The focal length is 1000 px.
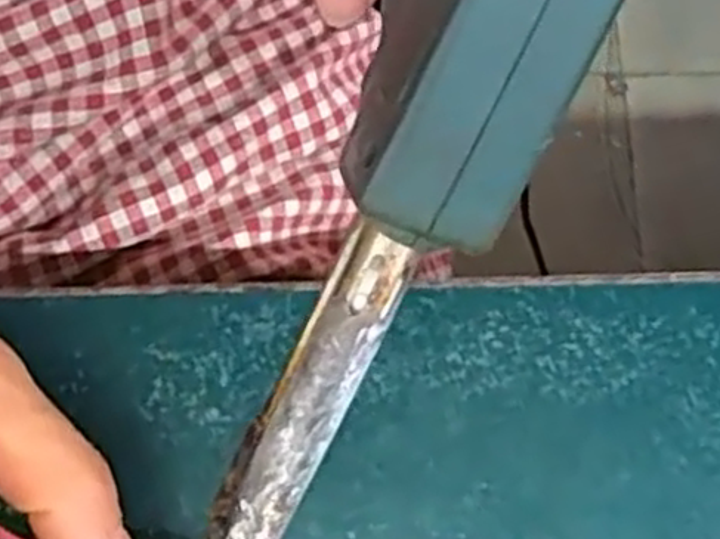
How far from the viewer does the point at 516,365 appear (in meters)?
0.259

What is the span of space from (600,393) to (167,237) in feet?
0.517

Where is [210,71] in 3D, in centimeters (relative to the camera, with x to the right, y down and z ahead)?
(-5.2, -7.0, 35.1)

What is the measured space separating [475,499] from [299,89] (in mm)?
156

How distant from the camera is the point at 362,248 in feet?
0.601

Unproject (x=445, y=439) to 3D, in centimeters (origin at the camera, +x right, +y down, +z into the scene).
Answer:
(2.2, 4.3, 25.5)

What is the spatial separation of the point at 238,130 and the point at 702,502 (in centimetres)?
18.3

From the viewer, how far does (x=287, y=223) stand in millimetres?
339

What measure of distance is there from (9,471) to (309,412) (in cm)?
6.5

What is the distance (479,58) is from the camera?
0.159m

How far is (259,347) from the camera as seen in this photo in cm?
26.1

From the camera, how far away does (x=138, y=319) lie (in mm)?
262

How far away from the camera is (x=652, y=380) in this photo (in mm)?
257

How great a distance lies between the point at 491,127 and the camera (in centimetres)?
16.4

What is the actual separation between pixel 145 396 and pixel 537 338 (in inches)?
3.99

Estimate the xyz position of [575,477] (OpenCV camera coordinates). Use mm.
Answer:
(54, 52, 252)

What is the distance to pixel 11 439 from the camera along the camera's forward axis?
0.210m
